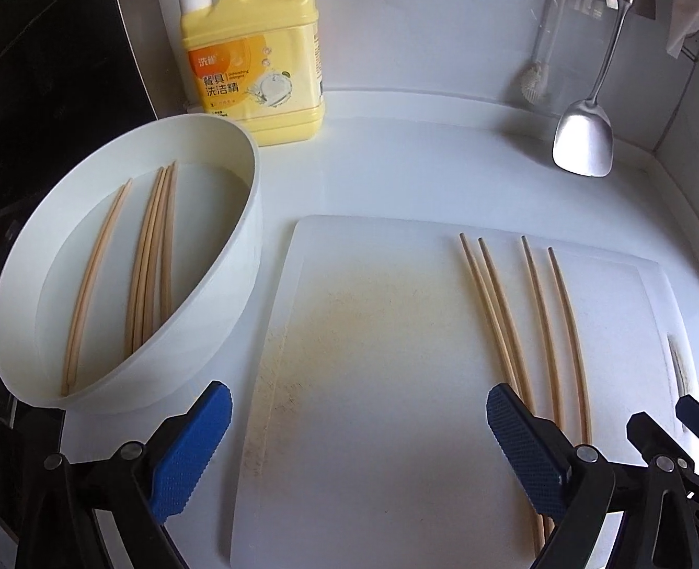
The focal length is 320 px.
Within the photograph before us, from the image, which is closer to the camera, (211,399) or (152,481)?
(152,481)

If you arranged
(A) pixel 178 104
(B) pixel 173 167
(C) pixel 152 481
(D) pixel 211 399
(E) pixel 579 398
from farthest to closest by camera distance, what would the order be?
(A) pixel 178 104
(B) pixel 173 167
(E) pixel 579 398
(D) pixel 211 399
(C) pixel 152 481

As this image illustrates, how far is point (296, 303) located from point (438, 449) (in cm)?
13.2

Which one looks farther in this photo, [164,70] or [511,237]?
[164,70]

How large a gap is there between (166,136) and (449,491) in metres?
0.39

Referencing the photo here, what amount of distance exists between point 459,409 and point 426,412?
0.067 ft

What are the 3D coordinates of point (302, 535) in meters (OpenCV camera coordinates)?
(-0.028, 0.139, 0.138)

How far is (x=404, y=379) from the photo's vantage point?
186mm

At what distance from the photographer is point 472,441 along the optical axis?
162 millimetres

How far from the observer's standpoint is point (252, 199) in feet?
0.59

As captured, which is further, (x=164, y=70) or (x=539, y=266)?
(x=164, y=70)

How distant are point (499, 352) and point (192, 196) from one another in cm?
28.8

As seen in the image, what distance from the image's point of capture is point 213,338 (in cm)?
18.6

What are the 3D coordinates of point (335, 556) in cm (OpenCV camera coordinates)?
(-0.9, 15.0, 13.1)

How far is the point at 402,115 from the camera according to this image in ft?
1.21

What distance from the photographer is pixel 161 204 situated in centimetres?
26.2

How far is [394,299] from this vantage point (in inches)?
8.53

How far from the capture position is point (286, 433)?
0.563ft

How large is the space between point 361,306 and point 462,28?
0.34 meters

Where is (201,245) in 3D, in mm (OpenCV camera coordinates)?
(-119, -31, 236)

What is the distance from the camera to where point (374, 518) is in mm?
142

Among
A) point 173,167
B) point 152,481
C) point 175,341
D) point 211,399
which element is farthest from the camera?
point 173,167

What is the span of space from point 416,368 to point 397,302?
0.05 m
